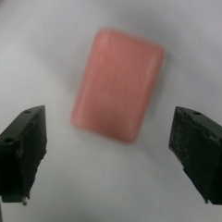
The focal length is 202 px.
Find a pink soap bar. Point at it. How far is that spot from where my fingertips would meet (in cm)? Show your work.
Where the fingertips would meet: at (104, 122), depth ~ 11.2 cm
Pink soap bar: at (118, 83), depth ~ 14.4 cm
Forward = object depth - fingertip depth = 14.4 - 11.2 = 3.2 cm
Right of the fingertips ~ 1.2 cm
Down from the fingertips ~ -2.6 cm
Total distance = sqrt(forward**2 + right**2 + down**2) = sqrt(3.2**2 + 1.2**2 + (-2.6)**2) = 4.3 cm
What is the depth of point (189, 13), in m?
0.165
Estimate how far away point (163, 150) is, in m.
0.181
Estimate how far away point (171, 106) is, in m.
0.176
